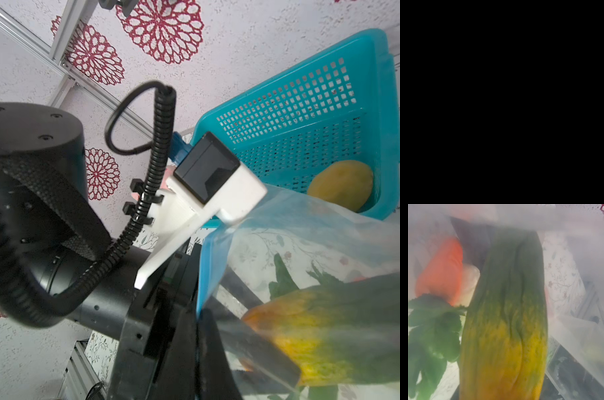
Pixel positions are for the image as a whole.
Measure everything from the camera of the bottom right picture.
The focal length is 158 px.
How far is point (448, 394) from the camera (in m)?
0.259
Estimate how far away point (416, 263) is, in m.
0.229
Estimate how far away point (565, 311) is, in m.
0.463
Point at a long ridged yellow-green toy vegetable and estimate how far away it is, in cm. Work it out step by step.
Location: (502, 332)
Endpoints: (462, 334), (547, 339)
Size in the image = √((547 − 462)² + (339 − 334)²) = 85 px
Actual size ≈ 4.2 cm
Distance = focal length × actual size ÷ size in the image = 158 × 4.2 ÷ 85 = 7.8 cm
